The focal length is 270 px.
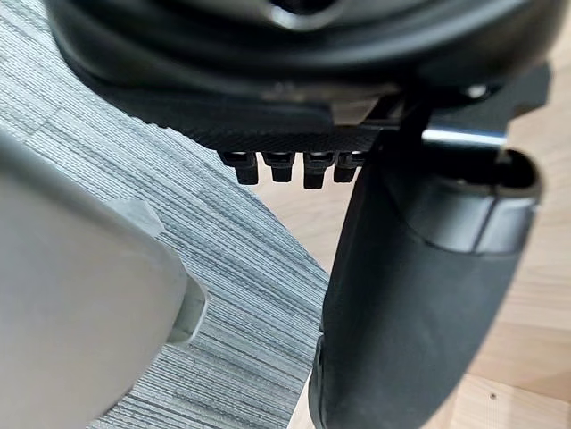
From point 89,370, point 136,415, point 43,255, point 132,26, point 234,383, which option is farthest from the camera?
point 234,383

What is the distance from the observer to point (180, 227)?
46.0 cm

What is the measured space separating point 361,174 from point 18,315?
10.4 cm

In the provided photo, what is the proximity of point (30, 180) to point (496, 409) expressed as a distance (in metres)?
0.713

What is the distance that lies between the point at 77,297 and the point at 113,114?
0.456 meters

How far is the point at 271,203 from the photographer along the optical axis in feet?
1.512

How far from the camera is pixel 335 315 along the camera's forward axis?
0.062m

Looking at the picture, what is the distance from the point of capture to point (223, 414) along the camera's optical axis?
45.5 centimetres

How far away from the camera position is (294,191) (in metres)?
0.388

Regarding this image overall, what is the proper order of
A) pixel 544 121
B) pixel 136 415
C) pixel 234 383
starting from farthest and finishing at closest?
pixel 234 383, pixel 136 415, pixel 544 121

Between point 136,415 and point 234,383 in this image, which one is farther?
point 234,383

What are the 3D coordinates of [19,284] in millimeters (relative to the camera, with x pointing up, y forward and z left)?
(-16, 75, 79)

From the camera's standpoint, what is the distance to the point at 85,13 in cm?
3.9

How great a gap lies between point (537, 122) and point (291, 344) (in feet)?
1.639

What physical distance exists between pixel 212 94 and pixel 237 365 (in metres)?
0.515

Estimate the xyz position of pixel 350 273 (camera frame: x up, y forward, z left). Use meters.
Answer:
(-0.010, 0.057, -0.011)

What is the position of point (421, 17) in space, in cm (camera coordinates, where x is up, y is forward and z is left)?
(2.9, 3.6, -1.7)

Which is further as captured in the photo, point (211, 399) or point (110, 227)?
point (211, 399)

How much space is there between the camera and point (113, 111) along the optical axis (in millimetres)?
434

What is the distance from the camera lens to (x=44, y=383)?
8.8 cm

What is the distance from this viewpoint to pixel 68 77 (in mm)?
409

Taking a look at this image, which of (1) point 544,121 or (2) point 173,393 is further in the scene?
(2) point 173,393

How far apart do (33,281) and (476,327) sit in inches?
4.52
